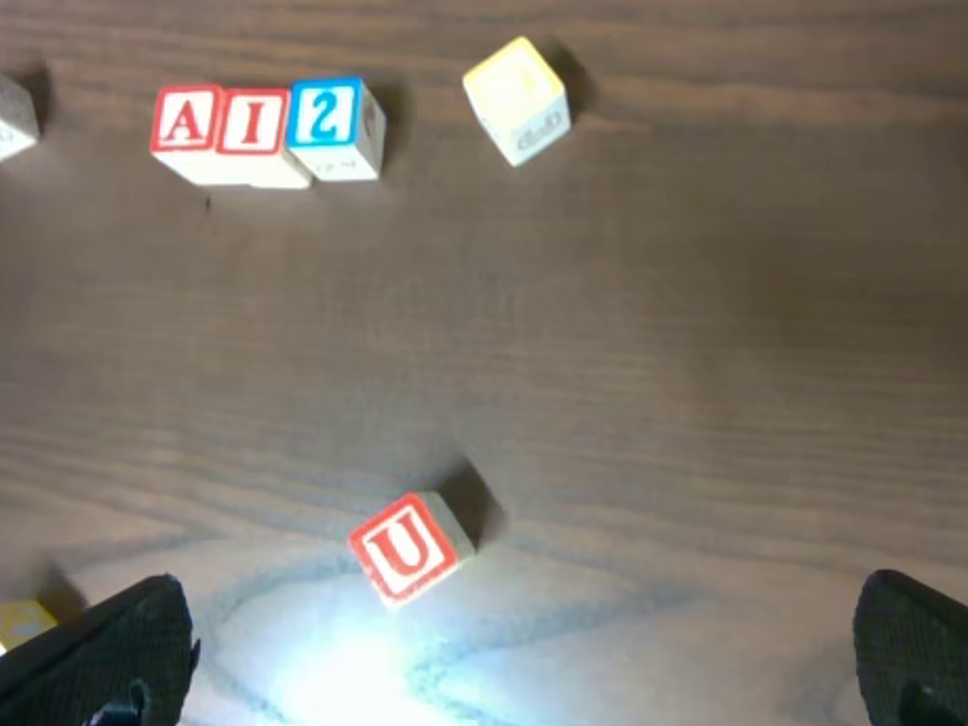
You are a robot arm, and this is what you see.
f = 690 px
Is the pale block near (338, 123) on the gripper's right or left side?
Left.

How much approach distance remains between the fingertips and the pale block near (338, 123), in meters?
0.214 meters.

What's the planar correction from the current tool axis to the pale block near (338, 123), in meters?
Left by 0.070 meters, then up by 0.050 meters.

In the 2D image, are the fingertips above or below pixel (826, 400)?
Below.

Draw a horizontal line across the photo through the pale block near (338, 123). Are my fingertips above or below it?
Below.

